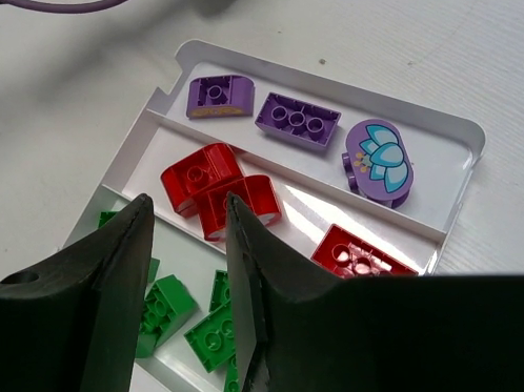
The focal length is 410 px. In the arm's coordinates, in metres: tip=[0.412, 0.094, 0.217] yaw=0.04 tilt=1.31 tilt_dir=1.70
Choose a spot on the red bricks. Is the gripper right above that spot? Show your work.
Red bricks: pixel (217, 184)
Where the gripper would land: (281, 276)
Error right in the image ≈ -0.038 m
Error up in the image ≈ 0.066 m
Image right, in the arm's axes = (cos(yaw), sin(yaw)) = (cos(0.04), sin(0.04)) = (0.999, 0.040)
Image up, in the arm's axes = (-sin(yaw), cos(yaw)) = (-0.040, 0.999)
Move = error right · image right + error up · image up = -0.038 · (0.999, 0.040) + 0.066 · (-0.040, 0.999) = (-0.041, 0.064) m
Target = tip + move = (0.412, 0.094) + (-0.041, 0.064) = (0.371, 0.158) m
Length of the move = √((-0.041)² + 0.064²) = 0.076 m
Lined up (within 0.02 m)? 0.076 ≥ 0.02, so no
